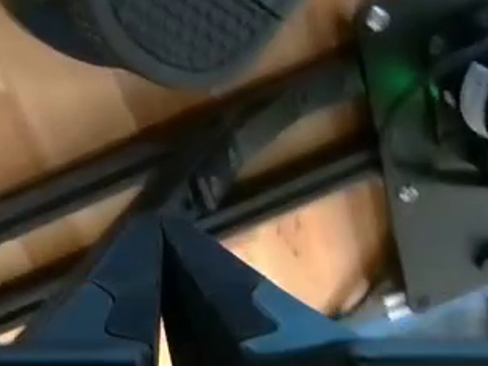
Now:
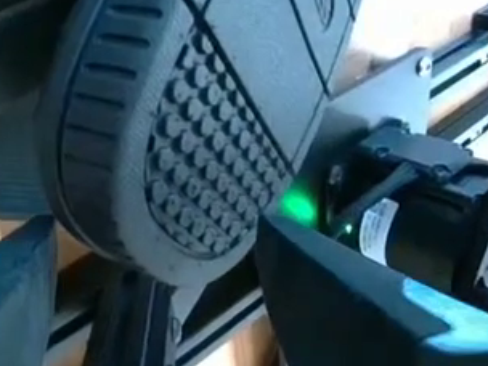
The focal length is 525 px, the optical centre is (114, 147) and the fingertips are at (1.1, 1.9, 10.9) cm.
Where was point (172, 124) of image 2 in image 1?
out of view
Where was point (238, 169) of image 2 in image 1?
[204, 9]
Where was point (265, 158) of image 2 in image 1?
[237, 0]
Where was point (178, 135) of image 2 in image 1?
out of view
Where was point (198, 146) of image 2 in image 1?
out of view
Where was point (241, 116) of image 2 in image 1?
out of view
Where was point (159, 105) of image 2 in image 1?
out of view
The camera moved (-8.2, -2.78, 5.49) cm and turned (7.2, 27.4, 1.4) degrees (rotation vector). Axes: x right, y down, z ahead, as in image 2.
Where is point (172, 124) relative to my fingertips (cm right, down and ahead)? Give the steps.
Same point in image 1: out of view, so can't triangulate
Estimated depth ≈ 9.3 cm
Right of the camera = (x - centre x) * depth / focal length = (172 - 114) * 9.3 / 525 = 1.0 cm
Down from the camera = (y - centre y) * depth / focal length = (124 - 147) * 9.3 / 525 = -0.4 cm
From the fingertips = (right, down, depth) - fingertips = (1.0, -0.4, 9.3) - (1.1, 1.9, 10.9) = (-0.1, -2.3, -1.6) cm
Between the fingers? no
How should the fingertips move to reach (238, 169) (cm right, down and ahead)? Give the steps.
Same point in image 1: (204, 9)
Lens distortion: small
With the camera's turn undone = (204, 9) rotated by (-7.2, -27.4, -1.4) degrees = (-55, 76)
Parallax in x = -55 - 238 = -293 px
Pixels from centre = -55 - 114 = -169 px
Depth = (focal length * move right - pixels from centre * move ahead) / parallax = (525 * (-8.2) - (-169) * 5.49) / (-293) = (-4305 - (-927.81)) / (-293) = -3377.19 / (-293) = 11.5 cm
Right of the camera = (x - centre x) * depth / focal length = (238 - 114) * 11.5 / 525 = 2.7 cm
Down from the camera = (y - centre y) * depth / focal length = (169 - 147) * 11.5 / 525 = 0.5 cm
From the fingertips = (right, down, depth) - fingertips = (2.7, 0.5, 11.5) - (1.1, 1.9, 10.9) = (1.6, -1.4, 0.6) cm
Between the fingers? maybe
